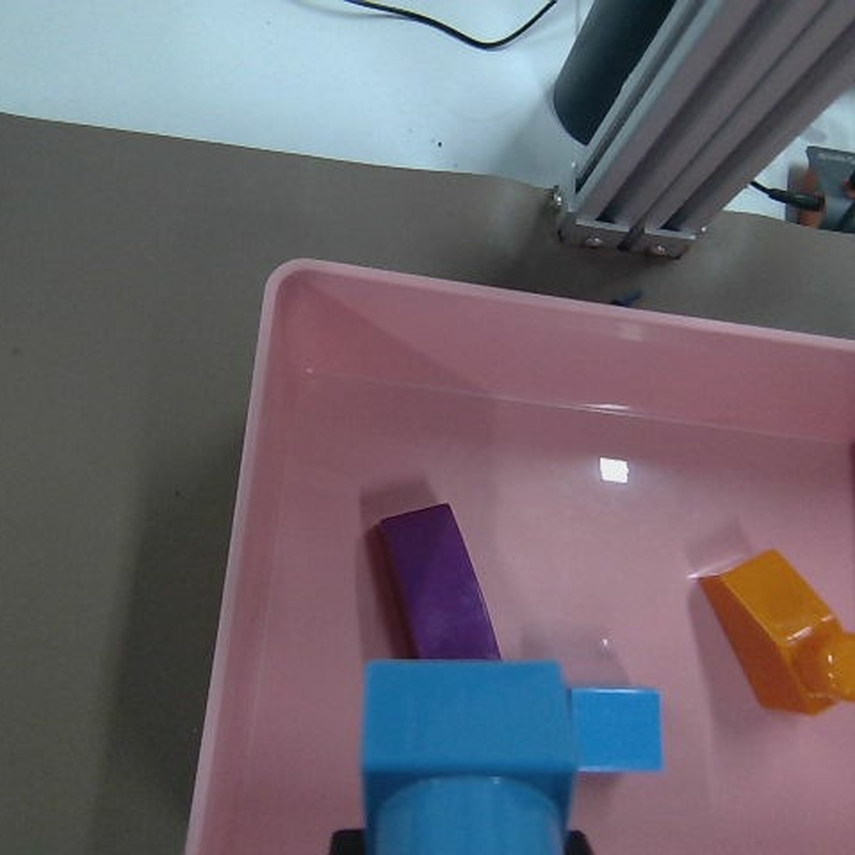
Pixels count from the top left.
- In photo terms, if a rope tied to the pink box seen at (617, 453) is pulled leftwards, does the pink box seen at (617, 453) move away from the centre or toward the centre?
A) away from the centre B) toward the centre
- B
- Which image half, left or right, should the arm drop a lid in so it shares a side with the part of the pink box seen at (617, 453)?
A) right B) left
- A
